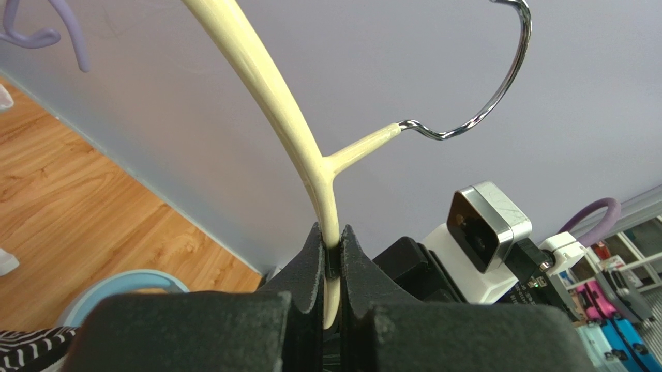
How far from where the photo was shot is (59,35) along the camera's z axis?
244mm

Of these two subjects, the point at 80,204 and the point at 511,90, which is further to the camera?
the point at 80,204

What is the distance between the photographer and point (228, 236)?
73.8 cm

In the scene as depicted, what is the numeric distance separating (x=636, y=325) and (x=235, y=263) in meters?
4.051

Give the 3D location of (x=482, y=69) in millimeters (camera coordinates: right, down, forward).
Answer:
(219, -179, 498)

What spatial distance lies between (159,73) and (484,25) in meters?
0.530

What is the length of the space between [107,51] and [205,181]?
0.280 m

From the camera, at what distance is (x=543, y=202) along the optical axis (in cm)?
60.5

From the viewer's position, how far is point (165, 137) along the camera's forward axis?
644 millimetres

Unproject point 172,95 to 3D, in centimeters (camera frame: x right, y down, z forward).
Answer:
(-29.3, -16.8, 59.9)

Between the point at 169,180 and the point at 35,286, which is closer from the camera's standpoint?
the point at 35,286

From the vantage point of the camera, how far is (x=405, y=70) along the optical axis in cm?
51.3

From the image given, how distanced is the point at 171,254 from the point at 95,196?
0.166 meters

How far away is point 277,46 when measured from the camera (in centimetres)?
52.5

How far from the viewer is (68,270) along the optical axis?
496mm

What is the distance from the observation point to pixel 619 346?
298.0 cm

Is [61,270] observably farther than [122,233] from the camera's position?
No
